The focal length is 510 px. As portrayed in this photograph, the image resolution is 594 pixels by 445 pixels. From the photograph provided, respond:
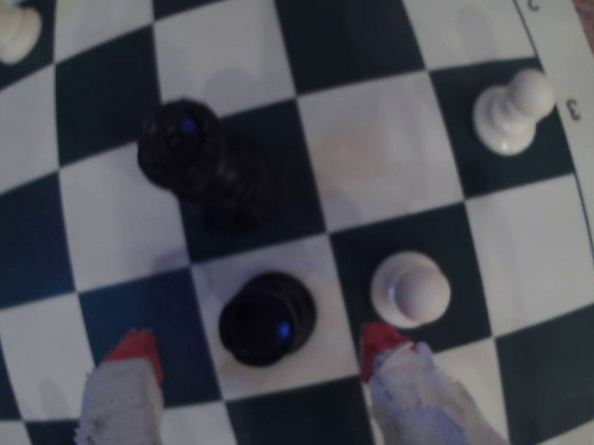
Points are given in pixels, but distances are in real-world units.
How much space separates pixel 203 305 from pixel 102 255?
0.110 feet

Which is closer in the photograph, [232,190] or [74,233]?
[232,190]

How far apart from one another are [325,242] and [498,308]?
50 millimetres

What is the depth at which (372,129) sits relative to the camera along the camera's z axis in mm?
134

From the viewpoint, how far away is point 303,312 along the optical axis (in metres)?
0.120

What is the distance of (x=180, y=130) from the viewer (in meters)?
0.084

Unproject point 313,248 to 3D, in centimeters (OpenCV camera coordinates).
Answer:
(0.4, 0.7, 13.2)

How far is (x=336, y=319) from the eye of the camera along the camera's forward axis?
129 mm

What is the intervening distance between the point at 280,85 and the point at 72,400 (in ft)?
0.369

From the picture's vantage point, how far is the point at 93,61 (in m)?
0.142

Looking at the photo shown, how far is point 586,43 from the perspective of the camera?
0.434ft

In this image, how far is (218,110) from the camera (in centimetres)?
13.7

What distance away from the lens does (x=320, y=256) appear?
13.1 centimetres

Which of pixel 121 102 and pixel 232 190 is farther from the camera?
pixel 121 102

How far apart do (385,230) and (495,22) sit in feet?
0.244

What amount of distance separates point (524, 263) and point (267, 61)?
0.299 ft

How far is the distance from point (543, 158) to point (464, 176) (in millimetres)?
26

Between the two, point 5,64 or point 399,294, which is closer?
point 399,294

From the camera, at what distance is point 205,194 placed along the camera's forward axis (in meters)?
0.096

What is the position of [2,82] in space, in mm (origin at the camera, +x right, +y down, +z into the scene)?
(-107, -51, 145)

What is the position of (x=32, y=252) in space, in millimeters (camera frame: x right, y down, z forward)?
(-83, 9, 138)
